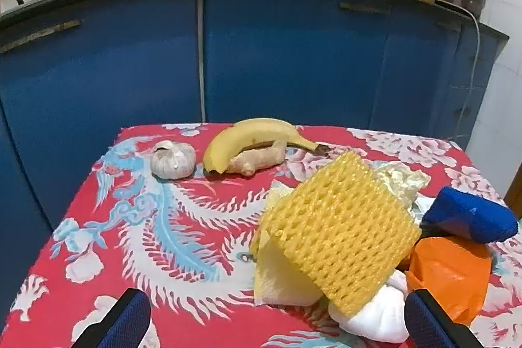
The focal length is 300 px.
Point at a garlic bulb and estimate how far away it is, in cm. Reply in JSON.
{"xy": [173, 159], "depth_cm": 31.7}
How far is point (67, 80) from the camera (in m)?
0.383
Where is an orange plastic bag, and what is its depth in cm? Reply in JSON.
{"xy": [451, 273], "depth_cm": 19.0}
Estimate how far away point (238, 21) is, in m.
0.477
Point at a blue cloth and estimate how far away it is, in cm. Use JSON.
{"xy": [471, 214], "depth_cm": 20.2}
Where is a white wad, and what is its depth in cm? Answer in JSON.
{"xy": [378, 317], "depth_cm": 17.9}
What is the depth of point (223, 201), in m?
0.312
